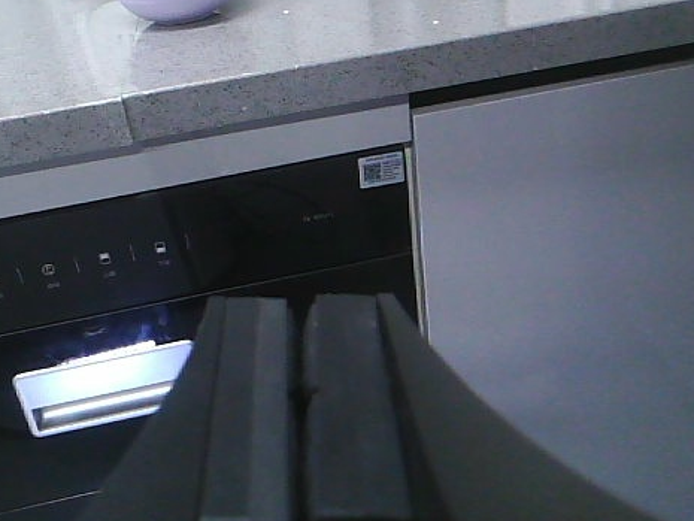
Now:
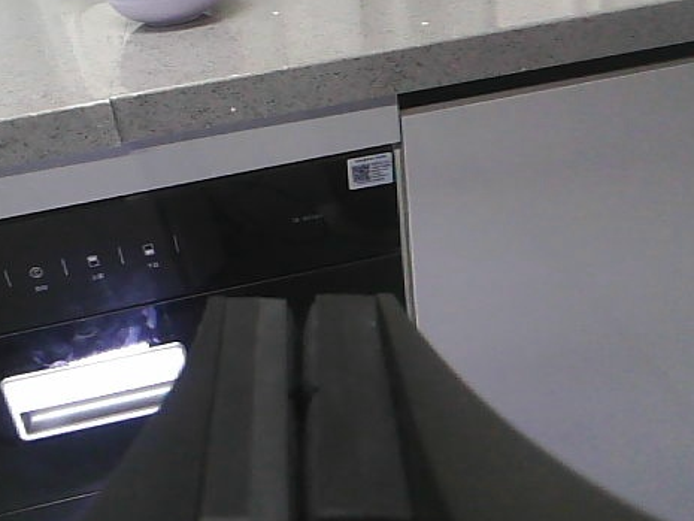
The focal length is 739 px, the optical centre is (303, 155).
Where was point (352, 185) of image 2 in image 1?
[363, 184]
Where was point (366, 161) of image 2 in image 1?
[377, 160]
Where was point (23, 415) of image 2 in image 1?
[34, 411]
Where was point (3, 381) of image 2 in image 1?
[16, 377]
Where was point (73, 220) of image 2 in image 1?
[85, 217]
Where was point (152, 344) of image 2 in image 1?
[164, 341]
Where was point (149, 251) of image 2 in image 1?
[161, 249]
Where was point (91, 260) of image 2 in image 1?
[103, 258]
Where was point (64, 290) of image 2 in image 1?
[76, 287]
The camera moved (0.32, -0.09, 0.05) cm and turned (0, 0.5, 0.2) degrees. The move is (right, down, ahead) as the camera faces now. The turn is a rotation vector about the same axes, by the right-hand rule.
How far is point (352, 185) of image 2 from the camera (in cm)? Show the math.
Match in image 1: (363, 184)
Lens distortion: small
Without the rotation = (363, 184) rotated by (0, -0.5, -0.2) degrees = (357, 184)
Shift in x = 357 - 352 = 5 px, too small to triangulate
Estimated depth ~ 64.4 cm
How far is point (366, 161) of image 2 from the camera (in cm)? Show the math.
Match in image 1: (377, 160)
Lens distortion: small
Without the rotation = (377, 160) rotated by (0, -0.5, -0.2) degrees = (371, 160)
Shift in x = 371 - 366 = 5 px, too small to triangulate
Estimated depth ~ 63.7 cm
